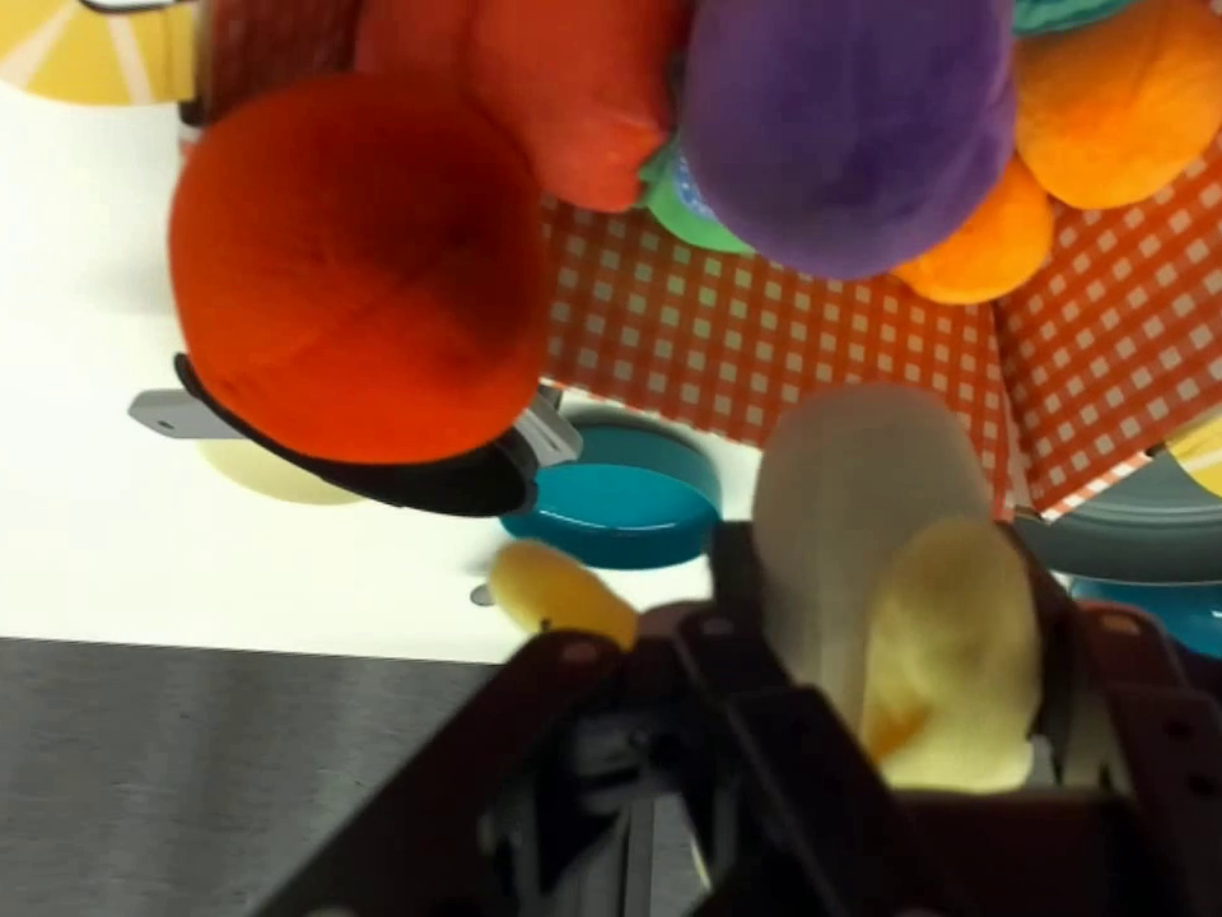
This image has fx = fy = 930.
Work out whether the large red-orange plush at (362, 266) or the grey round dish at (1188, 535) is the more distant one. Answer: grey round dish
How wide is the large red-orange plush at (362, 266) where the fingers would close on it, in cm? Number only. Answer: 7.5
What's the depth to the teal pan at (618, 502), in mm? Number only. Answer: 516
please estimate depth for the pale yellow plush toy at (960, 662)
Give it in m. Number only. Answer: 0.130
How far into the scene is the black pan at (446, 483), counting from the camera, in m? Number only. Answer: 0.355
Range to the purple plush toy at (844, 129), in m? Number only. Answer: 0.176
